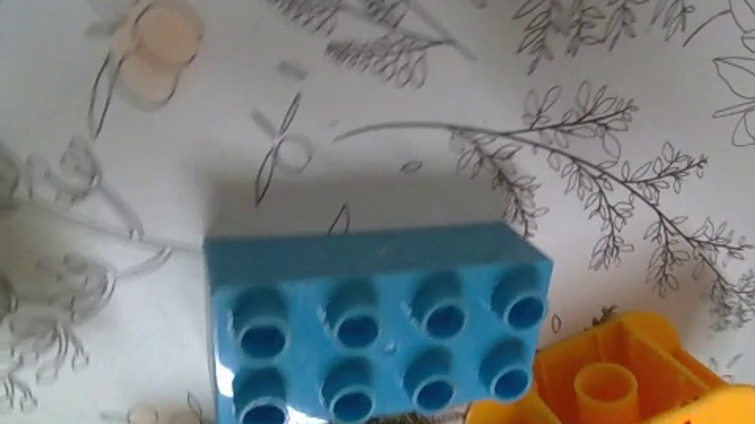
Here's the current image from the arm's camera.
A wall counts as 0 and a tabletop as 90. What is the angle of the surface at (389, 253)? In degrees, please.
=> 1
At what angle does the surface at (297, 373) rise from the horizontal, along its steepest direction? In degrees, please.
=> 3
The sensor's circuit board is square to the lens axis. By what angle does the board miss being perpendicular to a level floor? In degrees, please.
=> 61
